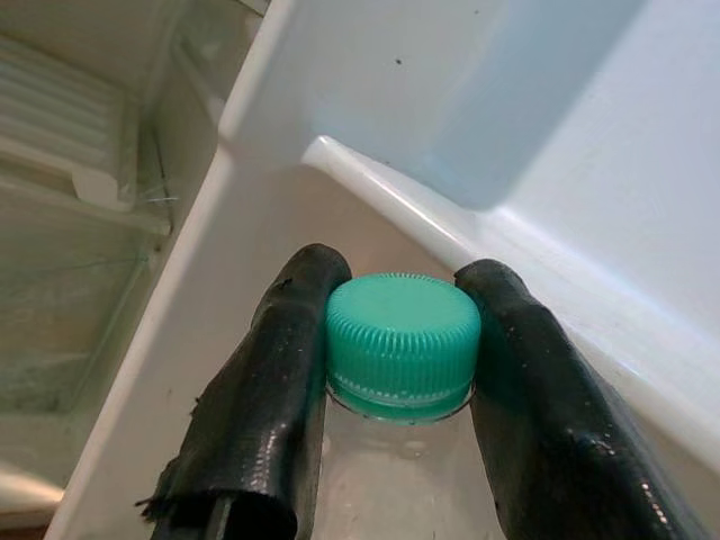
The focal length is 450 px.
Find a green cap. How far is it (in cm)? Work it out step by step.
Pixel: (403, 331)
Endpoints: (327, 348), (477, 348)
Size in pixels = 477 − 327 = 150 px
Real size ≈ 2.6 cm
Distance = focal length × real size / size in pixels = 450 × 2.6 / 150 = 7.8 cm
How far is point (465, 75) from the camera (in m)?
0.147
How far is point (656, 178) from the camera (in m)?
0.137
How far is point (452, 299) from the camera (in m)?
0.085
